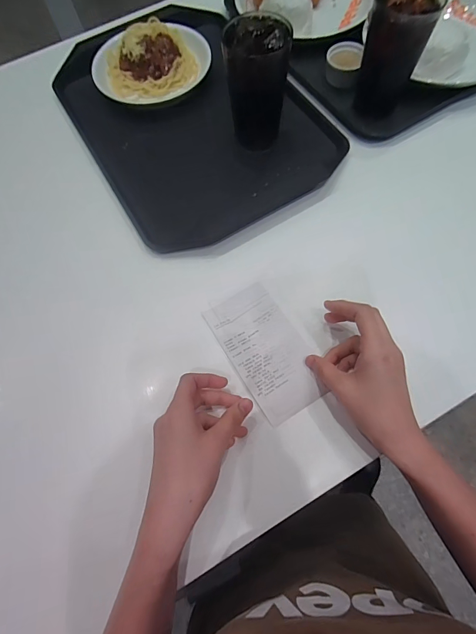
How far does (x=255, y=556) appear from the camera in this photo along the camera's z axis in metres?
0.50

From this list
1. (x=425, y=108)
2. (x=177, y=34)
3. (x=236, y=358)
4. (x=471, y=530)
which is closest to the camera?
(x=471, y=530)

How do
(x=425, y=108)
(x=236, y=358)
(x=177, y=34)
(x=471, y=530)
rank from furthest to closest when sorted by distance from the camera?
(x=177, y=34) → (x=425, y=108) → (x=236, y=358) → (x=471, y=530)

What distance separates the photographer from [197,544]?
31.6cm

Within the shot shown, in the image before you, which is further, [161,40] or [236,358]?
[161,40]

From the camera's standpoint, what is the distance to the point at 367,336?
1.000 feet

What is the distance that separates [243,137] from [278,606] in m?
0.49

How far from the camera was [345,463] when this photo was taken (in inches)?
13.08

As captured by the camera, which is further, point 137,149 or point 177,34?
point 177,34

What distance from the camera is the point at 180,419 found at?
0.29 metres

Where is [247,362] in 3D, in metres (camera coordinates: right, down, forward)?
(0.010, 0.049, 0.369)

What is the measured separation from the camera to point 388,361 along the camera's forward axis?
29.7 cm

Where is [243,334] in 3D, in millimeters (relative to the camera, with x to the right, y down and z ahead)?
(6, 19, 382)

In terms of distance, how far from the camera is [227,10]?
565mm

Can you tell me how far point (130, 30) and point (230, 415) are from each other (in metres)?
0.60

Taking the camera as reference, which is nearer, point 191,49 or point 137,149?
point 137,149

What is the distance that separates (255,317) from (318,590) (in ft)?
0.81

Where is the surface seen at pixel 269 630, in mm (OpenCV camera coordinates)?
(19, 186, 205)

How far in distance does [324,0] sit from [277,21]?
1.026 ft

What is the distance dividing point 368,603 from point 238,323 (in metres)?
0.26

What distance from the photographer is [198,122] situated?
19.29 inches

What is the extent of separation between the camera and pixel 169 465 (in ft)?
0.90

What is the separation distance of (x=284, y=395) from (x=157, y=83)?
480mm
